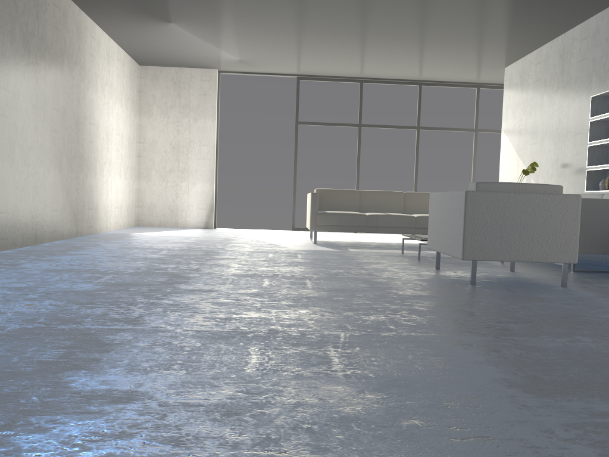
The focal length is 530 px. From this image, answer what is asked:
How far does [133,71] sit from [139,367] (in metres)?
7.20

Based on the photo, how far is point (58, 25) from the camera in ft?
17.1

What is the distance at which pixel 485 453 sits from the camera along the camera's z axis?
1.06 metres

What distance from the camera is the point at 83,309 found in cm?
225

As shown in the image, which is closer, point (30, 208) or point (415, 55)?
point (30, 208)

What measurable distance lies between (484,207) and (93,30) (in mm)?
5092

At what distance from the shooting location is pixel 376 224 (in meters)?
6.09

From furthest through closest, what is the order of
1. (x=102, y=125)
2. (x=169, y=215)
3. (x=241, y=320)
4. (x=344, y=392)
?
(x=169, y=215) → (x=102, y=125) → (x=241, y=320) → (x=344, y=392)

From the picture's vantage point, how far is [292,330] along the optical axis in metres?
2.01

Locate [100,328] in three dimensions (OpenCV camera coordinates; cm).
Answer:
(-75, 37, 194)

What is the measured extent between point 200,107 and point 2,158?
4310mm

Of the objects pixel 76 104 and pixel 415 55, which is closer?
pixel 76 104

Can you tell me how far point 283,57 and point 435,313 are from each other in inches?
229

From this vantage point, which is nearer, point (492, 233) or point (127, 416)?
point (127, 416)

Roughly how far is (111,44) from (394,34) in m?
3.61

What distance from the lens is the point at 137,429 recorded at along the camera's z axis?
1115mm

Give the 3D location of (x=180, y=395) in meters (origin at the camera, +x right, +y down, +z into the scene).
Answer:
(-0.31, 0.42, 1.32)

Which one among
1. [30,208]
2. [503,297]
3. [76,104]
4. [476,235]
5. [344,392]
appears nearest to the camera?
[344,392]

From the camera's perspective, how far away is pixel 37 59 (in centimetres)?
481

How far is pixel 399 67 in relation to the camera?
778 cm

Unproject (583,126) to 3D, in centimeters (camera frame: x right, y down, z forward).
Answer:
(295, -108, 557)

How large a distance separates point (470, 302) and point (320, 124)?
6204mm

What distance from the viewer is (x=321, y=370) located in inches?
60.8
